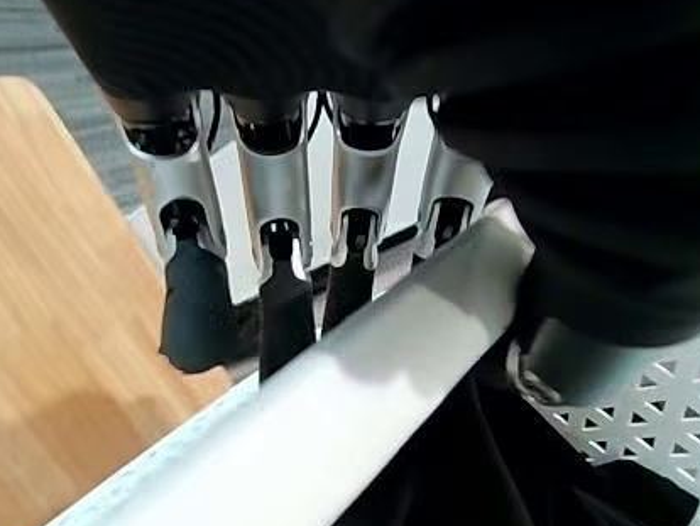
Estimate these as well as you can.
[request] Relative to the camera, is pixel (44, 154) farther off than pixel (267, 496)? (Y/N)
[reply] Y
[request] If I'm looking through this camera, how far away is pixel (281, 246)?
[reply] The scene depth at pixel (281, 246) is 13.9 centimetres.
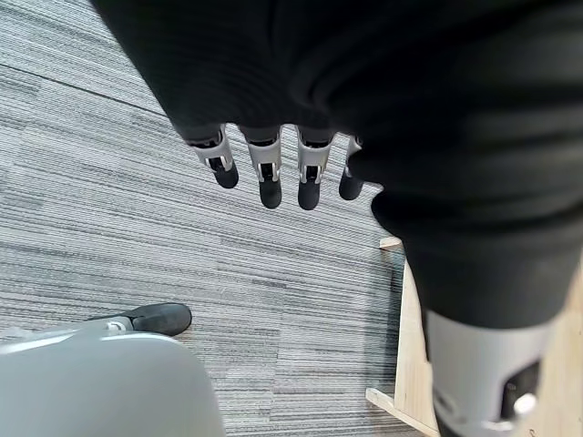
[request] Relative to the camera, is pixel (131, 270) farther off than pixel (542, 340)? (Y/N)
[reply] Y
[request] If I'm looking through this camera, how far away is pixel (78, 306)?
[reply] The scene depth at pixel (78, 306) is 51.2 centimetres.
